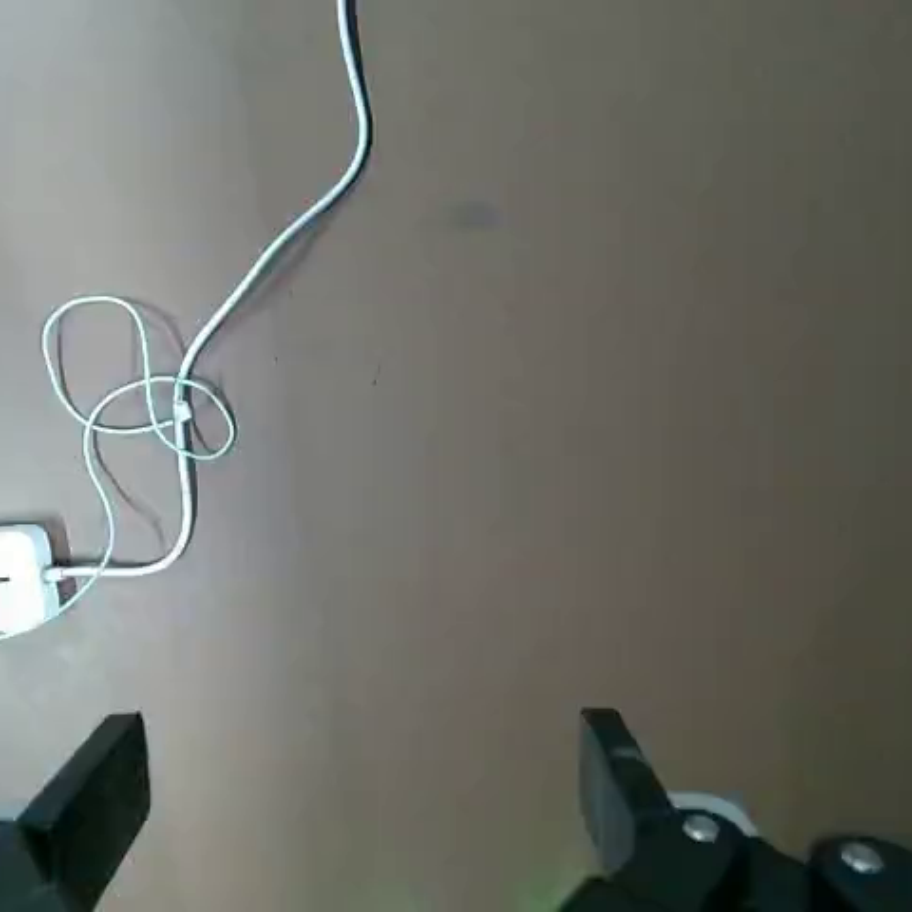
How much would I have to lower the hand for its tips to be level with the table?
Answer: 479 mm.
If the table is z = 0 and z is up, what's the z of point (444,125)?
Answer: 0 mm.
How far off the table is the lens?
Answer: 624 mm.
